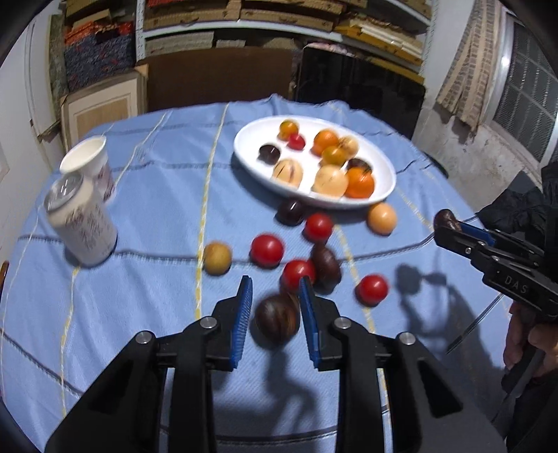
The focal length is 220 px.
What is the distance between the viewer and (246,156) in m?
0.296

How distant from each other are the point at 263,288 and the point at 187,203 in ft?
0.472

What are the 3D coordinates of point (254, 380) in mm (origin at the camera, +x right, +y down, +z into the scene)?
(-19, 121, 137)

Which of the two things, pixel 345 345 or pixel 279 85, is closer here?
pixel 345 345

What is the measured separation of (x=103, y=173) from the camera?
0.201 metres

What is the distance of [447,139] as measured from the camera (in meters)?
1.121

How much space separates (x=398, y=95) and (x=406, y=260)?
1.442 m

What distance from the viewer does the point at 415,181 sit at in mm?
334

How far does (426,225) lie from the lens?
0.893ft

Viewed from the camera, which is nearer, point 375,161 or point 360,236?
point 360,236

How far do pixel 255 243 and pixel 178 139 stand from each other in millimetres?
298

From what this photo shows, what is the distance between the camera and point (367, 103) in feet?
3.737

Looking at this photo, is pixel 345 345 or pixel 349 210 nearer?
pixel 345 345

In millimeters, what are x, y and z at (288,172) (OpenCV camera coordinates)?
(11, -66, 258)

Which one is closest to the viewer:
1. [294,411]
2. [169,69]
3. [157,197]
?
[294,411]

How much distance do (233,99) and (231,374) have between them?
1282mm

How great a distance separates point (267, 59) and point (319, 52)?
290mm

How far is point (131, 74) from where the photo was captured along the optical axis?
0.737 metres

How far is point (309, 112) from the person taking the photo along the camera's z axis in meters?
0.506

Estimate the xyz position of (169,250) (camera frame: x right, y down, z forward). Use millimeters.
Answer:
(-114, 24, 203)

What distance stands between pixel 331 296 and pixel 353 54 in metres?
1.553

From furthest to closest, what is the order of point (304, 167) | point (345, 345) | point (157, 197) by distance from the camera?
point (304, 167) > point (157, 197) > point (345, 345)

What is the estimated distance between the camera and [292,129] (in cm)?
34.9
